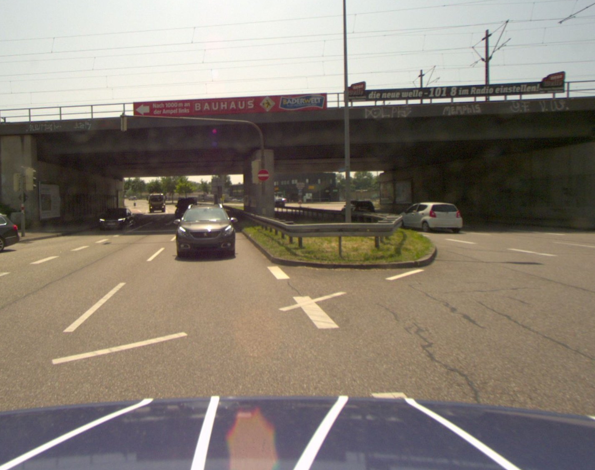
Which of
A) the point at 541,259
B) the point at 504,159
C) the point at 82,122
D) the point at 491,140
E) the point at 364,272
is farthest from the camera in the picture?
the point at 504,159

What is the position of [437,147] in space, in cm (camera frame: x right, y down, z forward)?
(938, -631, 2944)

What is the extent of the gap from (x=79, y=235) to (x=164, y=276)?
48.4 feet

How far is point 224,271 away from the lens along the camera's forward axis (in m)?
9.13

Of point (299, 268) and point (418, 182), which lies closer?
point (299, 268)

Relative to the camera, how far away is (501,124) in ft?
87.3

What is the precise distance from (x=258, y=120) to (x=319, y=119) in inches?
143

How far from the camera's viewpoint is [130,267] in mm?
9574

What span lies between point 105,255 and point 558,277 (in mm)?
12065

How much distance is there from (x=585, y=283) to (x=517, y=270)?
1.40m

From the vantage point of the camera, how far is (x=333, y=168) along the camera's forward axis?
44684mm

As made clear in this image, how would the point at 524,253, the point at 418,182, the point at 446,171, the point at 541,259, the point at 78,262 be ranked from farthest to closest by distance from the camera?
the point at 418,182, the point at 446,171, the point at 524,253, the point at 541,259, the point at 78,262

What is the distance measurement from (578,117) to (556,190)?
15.3ft

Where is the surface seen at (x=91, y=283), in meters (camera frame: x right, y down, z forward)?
(-4.50, 1.07, 7.54)

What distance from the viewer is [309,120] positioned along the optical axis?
909 inches

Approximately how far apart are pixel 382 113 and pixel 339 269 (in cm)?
1730

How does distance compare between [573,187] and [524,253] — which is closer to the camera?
[524,253]

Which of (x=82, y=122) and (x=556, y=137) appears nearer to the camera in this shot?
(x=82, y=122)

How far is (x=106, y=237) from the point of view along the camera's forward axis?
1819 centimetres

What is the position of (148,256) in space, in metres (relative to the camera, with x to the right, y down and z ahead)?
(-4.91, 0.73, 11.61)

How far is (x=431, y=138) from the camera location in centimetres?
2621

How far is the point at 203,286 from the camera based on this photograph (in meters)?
7.58

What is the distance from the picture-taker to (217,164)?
35652 mm
